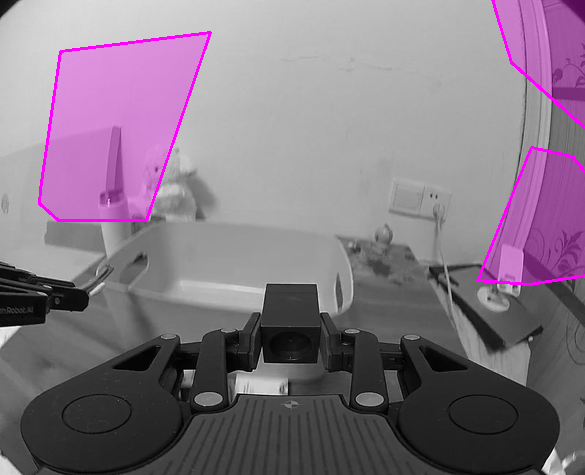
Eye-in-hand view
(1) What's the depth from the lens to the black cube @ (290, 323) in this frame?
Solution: 0.124m, roughly.
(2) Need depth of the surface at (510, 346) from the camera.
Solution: Somewhere near 0.413m.
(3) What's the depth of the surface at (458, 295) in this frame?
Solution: It's roughly 0.556m from the lens.
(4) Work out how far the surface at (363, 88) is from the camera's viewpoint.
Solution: About 0.547m.
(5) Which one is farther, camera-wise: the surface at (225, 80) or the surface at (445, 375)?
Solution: It would be the surface at (225, 80).
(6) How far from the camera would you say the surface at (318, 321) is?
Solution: 0.125m or so.
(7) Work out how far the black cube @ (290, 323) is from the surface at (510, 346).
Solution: ~0.567m
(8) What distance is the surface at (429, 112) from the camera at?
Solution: The surface at (429, 112) sits about 0.549m away.
